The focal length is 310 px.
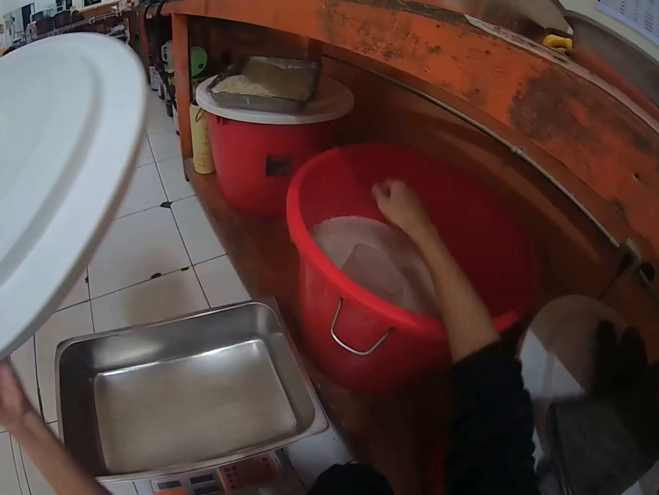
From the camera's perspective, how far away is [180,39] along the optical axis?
90.2 cm

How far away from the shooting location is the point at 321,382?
706mm

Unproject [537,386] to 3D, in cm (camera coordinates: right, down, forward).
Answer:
(27.1, 17.1, 30.4)

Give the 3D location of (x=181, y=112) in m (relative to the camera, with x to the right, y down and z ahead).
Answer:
(-0.572, -0.546, 1.061)

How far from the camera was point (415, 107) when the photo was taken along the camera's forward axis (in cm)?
123.4

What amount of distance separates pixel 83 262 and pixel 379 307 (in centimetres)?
33.3

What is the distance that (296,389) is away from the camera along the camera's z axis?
0.675 meters

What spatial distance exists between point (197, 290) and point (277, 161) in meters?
0.495

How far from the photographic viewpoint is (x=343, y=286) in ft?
1.324

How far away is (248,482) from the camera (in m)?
0.548

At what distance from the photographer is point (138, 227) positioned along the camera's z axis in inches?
43.38

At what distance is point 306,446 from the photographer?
66.5 centimetres

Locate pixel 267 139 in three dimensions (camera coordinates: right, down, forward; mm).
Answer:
(-174, -315, 860)

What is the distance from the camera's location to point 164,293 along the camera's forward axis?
912 millimetres
